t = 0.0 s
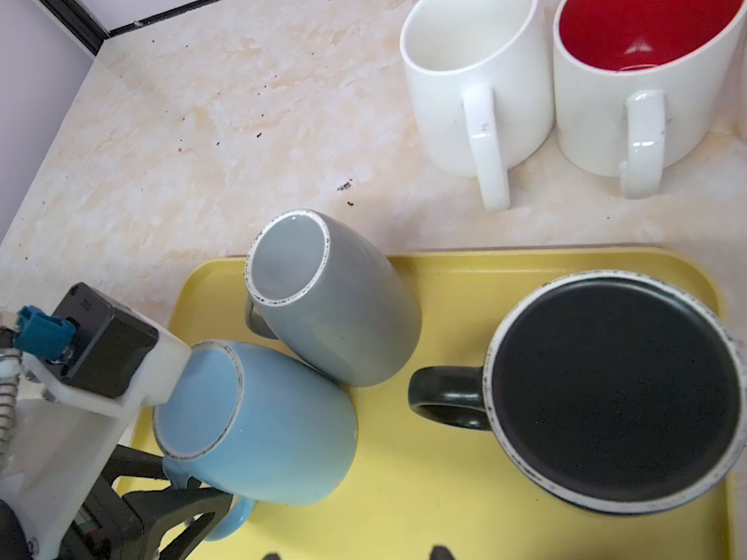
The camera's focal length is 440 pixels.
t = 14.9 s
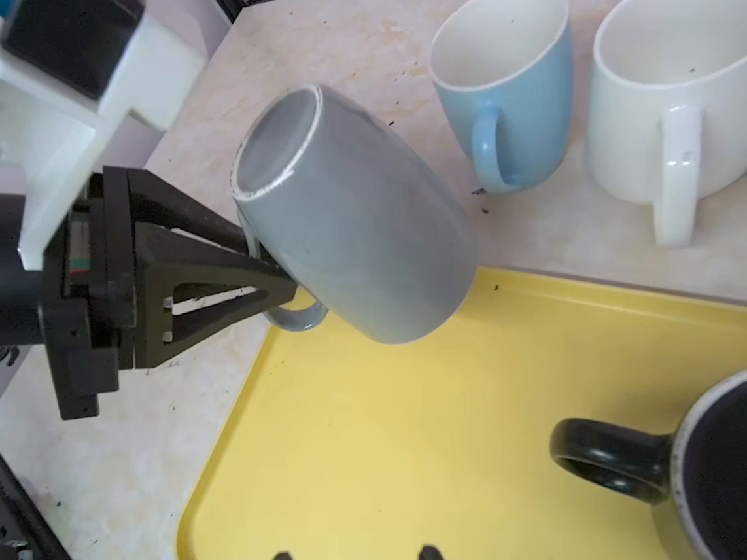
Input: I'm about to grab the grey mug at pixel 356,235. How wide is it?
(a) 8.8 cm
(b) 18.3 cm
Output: a
